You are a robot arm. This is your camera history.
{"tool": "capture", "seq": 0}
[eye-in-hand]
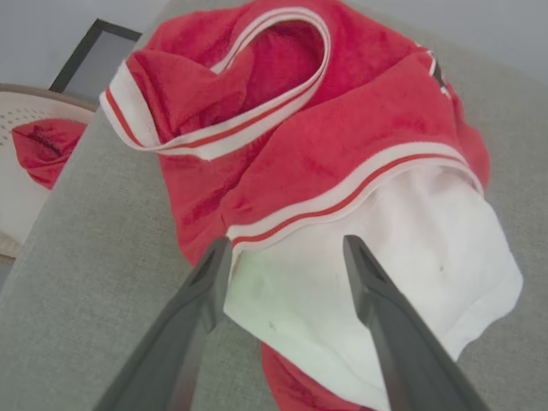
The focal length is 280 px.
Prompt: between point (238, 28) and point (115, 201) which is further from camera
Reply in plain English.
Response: Comparing how far point (238, 28) and point (115, 201) are from the camera, the farther is point (115, 201).

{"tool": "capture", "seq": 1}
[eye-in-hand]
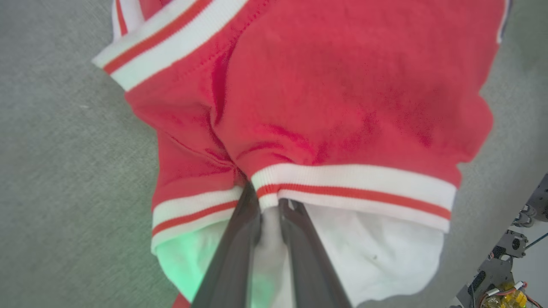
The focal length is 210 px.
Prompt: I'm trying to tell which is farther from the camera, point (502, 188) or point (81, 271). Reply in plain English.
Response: Between point (502, 188) and point (81, 271), the object deeper in the scene is point (502, 188).

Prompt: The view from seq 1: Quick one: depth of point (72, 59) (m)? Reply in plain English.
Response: The camera is separated from point (72, 59) by 0.107 m.

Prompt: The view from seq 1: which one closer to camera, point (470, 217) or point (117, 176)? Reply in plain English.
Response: Out of point (470, 217) and point (117, 176), closest to the camera is point (117, 176).

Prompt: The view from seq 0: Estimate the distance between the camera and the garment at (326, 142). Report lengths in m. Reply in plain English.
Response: The distance from the camera to the garment at (326, 142) is 0.129 m.

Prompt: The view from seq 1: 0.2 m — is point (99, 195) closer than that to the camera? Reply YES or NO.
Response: YES.

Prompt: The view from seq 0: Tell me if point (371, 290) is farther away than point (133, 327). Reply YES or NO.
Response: NO.

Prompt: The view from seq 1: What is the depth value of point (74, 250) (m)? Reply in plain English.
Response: Looking through the camera, point (74, 250) is about 0.102 m away.

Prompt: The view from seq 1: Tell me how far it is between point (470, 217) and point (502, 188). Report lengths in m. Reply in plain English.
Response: Measured in 3D, the distance from point (470, 217) to point (502, 188) is 0.034 m.

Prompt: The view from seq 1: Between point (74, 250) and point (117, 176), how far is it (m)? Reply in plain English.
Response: The 3D distance between point (117, 176) and point (74, 250) comes to 0.044 m.

